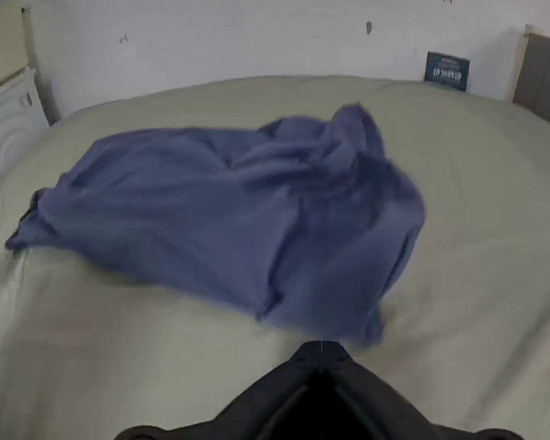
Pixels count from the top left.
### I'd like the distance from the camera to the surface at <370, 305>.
About 0.161 meters from the camera.

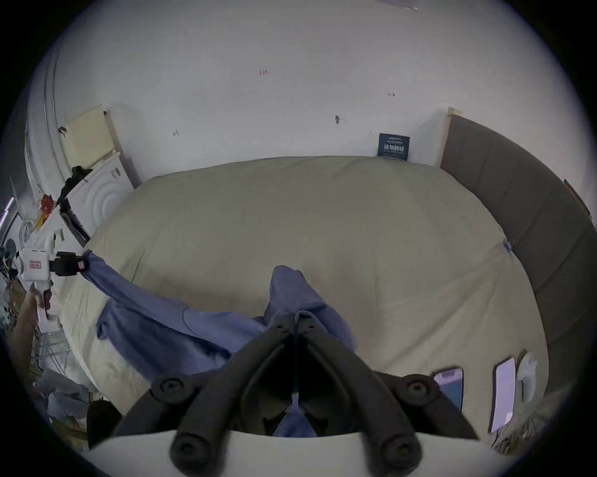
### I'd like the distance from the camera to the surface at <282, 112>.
About 0.742 meters from the camera.

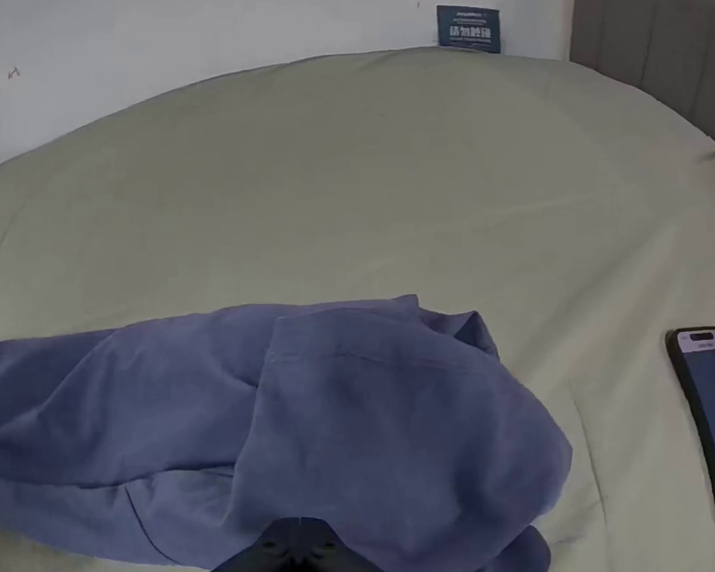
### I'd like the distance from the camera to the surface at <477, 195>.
About 0.321 meters from the camera.

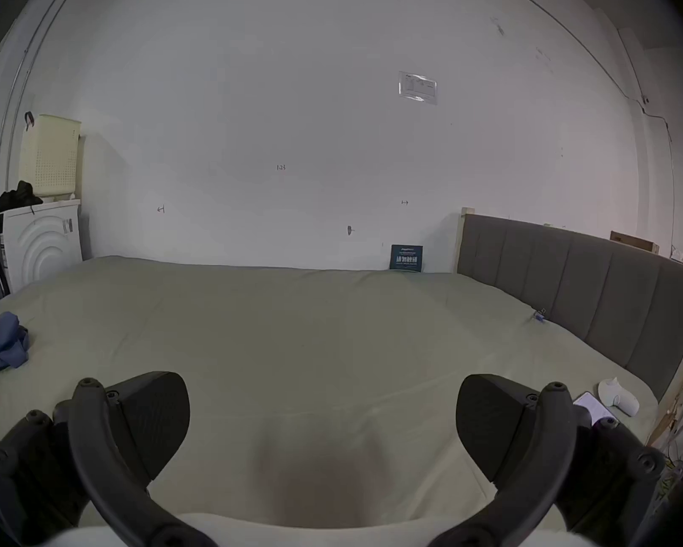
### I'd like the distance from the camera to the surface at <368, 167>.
About 1.070 meters from the camera.

